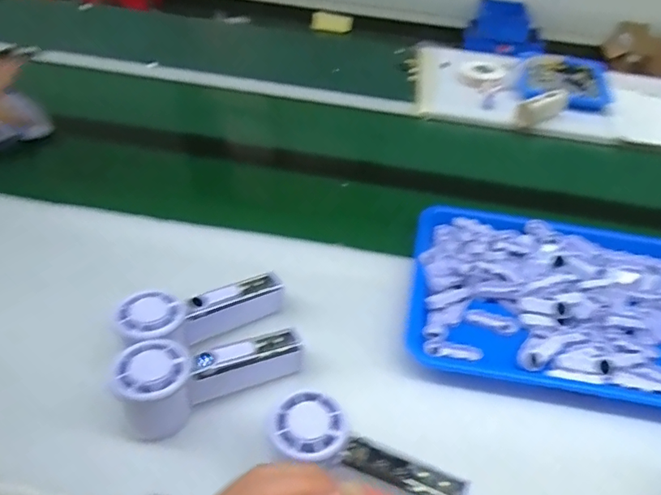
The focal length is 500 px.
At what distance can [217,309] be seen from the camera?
482 mm

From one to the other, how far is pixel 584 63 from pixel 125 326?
1075 millimetres

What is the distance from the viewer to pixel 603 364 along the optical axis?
455mm

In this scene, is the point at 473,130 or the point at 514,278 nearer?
the point at 514,278

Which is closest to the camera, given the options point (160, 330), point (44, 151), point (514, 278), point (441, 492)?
point (441, 492)

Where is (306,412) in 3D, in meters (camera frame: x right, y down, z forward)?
(-0.017, 0.123, 0.378)

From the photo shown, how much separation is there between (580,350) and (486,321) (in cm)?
9.5

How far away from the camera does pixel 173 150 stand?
35.93 inches

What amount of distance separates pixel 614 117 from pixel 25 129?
38.02 inches

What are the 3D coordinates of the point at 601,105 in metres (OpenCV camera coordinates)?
(0.515, -0.270, 0.914)

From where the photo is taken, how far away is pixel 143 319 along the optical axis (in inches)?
17.50

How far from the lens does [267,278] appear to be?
519 millimetres

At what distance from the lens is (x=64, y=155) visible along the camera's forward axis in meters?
0.822

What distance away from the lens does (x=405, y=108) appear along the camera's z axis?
894 mm

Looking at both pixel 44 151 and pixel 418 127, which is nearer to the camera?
pixel 44 151

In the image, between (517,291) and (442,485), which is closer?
(442,485)

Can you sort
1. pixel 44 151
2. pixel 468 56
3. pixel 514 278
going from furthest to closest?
pixel 468 56
pixel 44 151
pixel 514 278

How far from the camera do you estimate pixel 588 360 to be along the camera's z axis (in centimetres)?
46.4

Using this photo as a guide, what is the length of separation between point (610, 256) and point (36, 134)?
816mm

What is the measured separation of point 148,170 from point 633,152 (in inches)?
34.72

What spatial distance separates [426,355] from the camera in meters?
0.486

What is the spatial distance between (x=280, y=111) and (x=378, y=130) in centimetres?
23.0

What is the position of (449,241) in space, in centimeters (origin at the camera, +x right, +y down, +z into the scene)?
(14.4, -0.7, 59.3)
